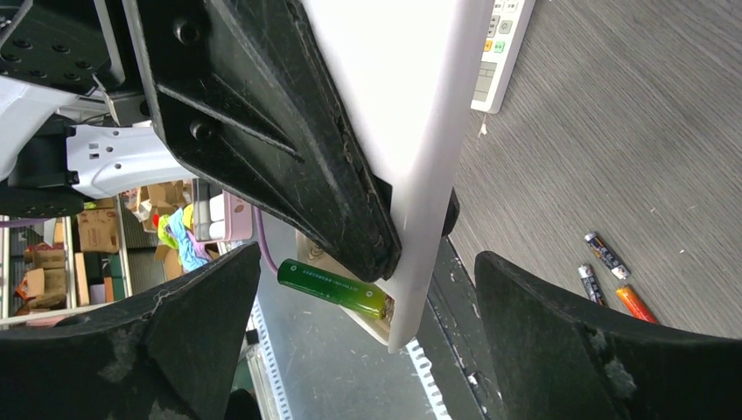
Which way should the end effector shift to line up with the remote, left or right?
1) left
2) right
2
Estimate the left/right move needed to align the gripper with the dark battery at pixel <604, 253>.
1) right 18.9 cm
2) left 18.9 cm
1
Operator question: is the red-orange battery at pixel <629, 297> to the gripper's left in this view?
1) No
2) Yes
1
The gripper tips — how far from the green battery at pixel <359, 297>?
2.4 cm
